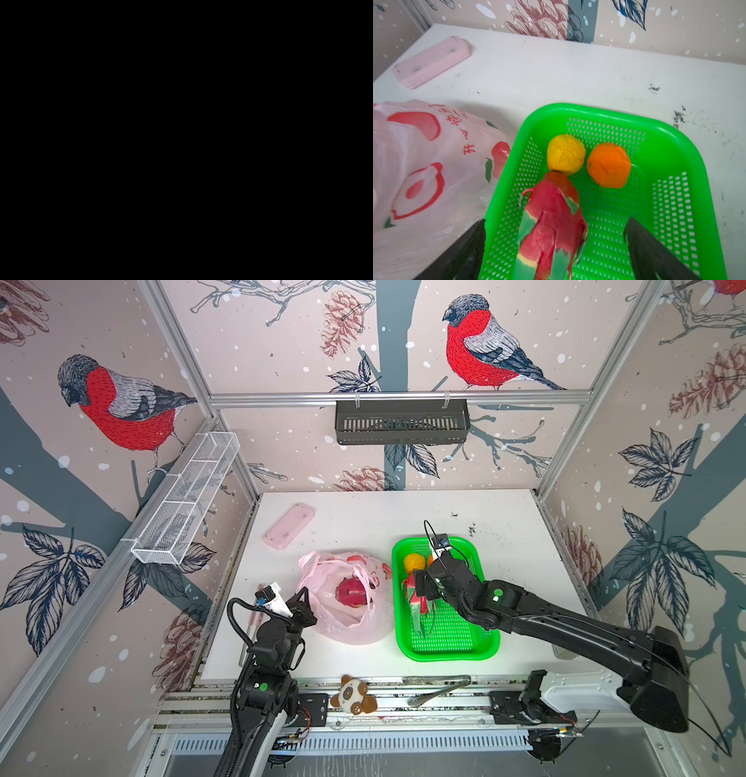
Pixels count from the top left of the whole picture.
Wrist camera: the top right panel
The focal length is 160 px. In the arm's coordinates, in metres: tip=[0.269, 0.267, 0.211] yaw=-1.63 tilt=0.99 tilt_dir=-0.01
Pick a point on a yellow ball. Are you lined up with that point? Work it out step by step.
Yellow ball: at (566, 154)
Where the gripper would land if it went straight down: (562, 230)
Offset right in the image ≈ 0.009 m
Offset up in the image ≈ 0.102 m
Image right, in the arm's axes = (cos(yaw), sin(yaw)) = (cos(-1.63), sin(-1.63)) = (-0.059, -0.998)
Image up, in the arm's axes = (-sin(yaw), cos(yaw)) = (0.998, -0.059)
Move = offset right × image right + offset up × image up = 0.009 × (-0.059, -0.998) + 0.102 × (0.998, -0.059) = (0.101, -0.015) m
Target = tip + move = (0.269, 0.267) + (0.101, -0.015) = (0.370, 0.252) m
Length of the move = √(0.101² + (-0.015)²) = 0.102 m
Lined up (within 0.02 m)? 0.102 ≥ 0.02, so no
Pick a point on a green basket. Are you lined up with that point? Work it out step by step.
Green basket: at (599, 112)
Where the gripper would land if it went straight down: (562, 230)
Offset right in the image ≈ 0.066 m
Offset up in the image ≈ 0.157 m
Image right, in the arm's axes = (cos(yaw), sin(yaw)) = (cos(-1.63), sin(-1.63)) = (-0.059, -0.998)
Image up, in the arm's axes = (-sin(yaw), cos(yaw)) = (0.998, -0.059)
Move = offset right × image right + offset up × image up = 0.066 × (-0.059, -0.998) + 0.157 × (0.998, -0.059) = (0.153, -0.075) m
Target = tip + move = (0.269, 0.267) + (0.153, -0.075) = (0.422, 0.192) m
Length of the move = √(0.153² + (-0.075)²) = 0.170 m
Lined up (within 0.02 m)? 0.170 ≥ 0.02, so no
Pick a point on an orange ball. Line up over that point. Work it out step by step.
Orange ball: at (608, 165)
Where the gripper would land if it went straight down: (562, 230)
Offset right in the image ≈ 0.073 m
Offset up in the image ≈ 0.082 m
Image right, in the arm's axes = (cos(yaw), sin(yaw)) = (cos(-1.63), sin(-1.63)) = (-0.059, -0.998)
Image up, in the arm's axes = (-sin(yaw), cos(yaw)) = (0.998, -0.059)
Move = offset right × image right + offset up × image up = 0.073 × (-0.059, -0.998) + 0.082 × (0.998, -0.059) = (0.078, -0.078) m
Target = tip + move = (0.269, 0.267) + (0.078, -0.078) = (0.347, 0.189) m
Length of the move = √(0.078² + (-0.078)²) = 0.110 m
Already lined up (within 0.02 m)? 0.110 ≥ 0.02, so no
